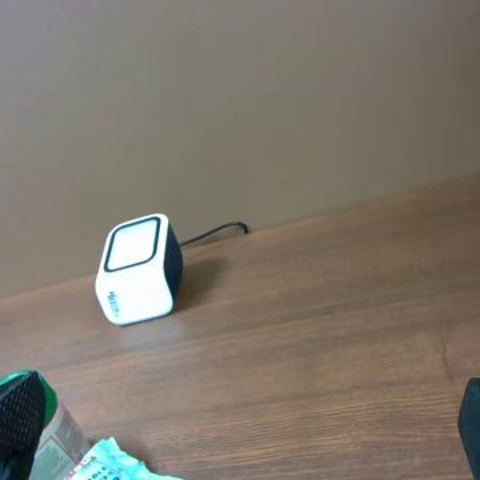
### Where is the green-lidded container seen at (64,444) relative to my fingertips, in my own frame?
A. right: 13.3 cm, up: 18.7 cm and forward: 14.3 cm B. left: 13.3 cm, down: 18.7 cm and forward: 14.3 cm C. left: 13.3 cm, up: 18.7 cm and forward: 14.3 cm D. right: 13.3 cm, down: 18.7 cm and forward: 14.3 cm
B

